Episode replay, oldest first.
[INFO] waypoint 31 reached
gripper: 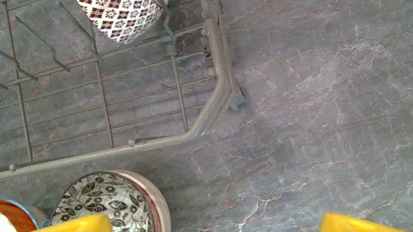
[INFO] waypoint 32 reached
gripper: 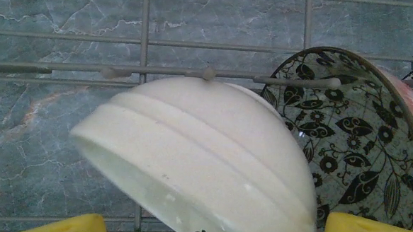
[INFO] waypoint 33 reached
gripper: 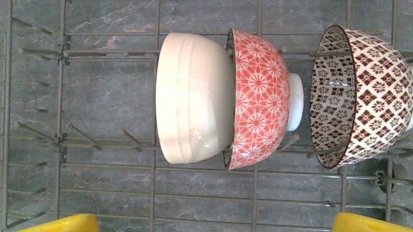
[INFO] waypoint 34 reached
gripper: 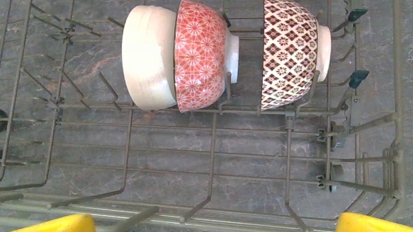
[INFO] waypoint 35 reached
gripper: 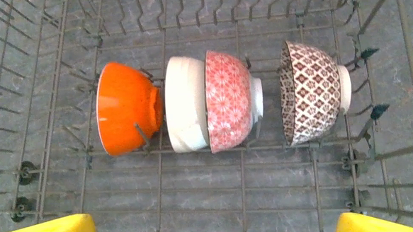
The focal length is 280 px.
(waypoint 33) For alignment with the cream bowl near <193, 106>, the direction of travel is left.
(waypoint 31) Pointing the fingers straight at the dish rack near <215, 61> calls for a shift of 1 millimeter to the right and 34 millimeters up.
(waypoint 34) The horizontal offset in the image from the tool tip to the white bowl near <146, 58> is 62 millimeters to the left.
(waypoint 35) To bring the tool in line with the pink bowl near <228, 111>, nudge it right.
